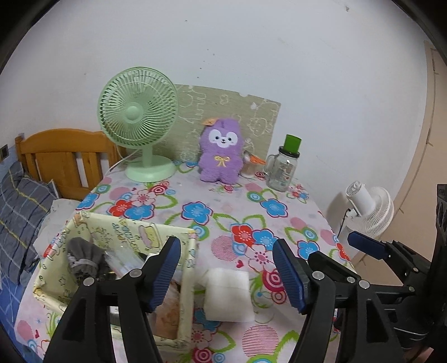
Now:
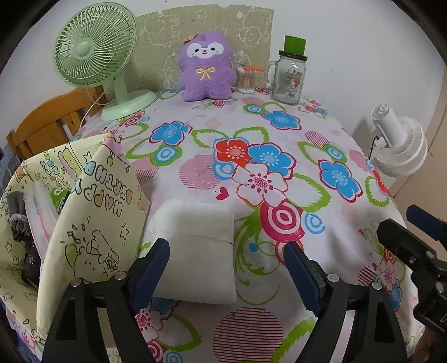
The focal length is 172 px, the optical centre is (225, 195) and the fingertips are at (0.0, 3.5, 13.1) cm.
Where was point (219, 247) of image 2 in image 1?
[244, 294]
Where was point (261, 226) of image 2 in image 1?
[263, 283]
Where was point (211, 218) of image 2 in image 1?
[239, 279]
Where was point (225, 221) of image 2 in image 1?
[245, 280]
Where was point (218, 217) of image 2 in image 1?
[242, 278]
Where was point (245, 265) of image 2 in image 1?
[255, 303]
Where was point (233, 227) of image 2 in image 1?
[248, 283]
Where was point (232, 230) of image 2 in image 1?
[248, 284]
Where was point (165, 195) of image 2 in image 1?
[204, 262]
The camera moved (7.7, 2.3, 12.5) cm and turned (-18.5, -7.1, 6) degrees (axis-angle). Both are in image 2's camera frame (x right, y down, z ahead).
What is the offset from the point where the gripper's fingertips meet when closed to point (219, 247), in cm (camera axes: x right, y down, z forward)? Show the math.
Same point in image 1: (244, 294)
Lens distortion: too large to triangulate
Depth by eye ≈ 13.5 cm
Right of the camera ≈ -0.5 cm
Down from the camera ≈ 4.3 cm
Offset = (right, down, depth) - fingertips = (-0.5, 4.3, 13.5) - (0.0, 3.5, 13.1) = (-0.5, 0.8, 0.4) cm
Between the fingers? yes
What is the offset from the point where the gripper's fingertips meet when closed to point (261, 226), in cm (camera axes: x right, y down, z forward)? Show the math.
Same point in image 1: (263, 283)
Lens distortion: too large to triangulate
Depth by eye ≈ 16.8 cm
Right of the camera ≈ 3.7 cm
Down from the camera ≈ 3.2 cm
Offset = (right, down, depth) - fingertips = (3.7, 3.2, 16.8) - (0.0, 3.5, 13.1) = (3.7, -0.3, 3.7) cm
Between the fingers? no
